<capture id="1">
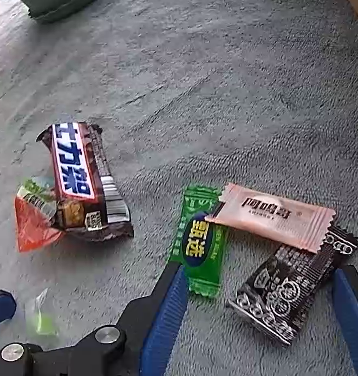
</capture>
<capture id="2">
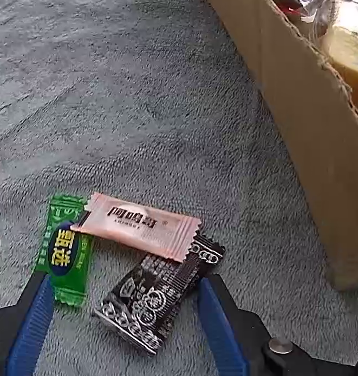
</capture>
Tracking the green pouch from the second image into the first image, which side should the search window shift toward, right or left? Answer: right
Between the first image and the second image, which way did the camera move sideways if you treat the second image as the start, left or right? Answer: left
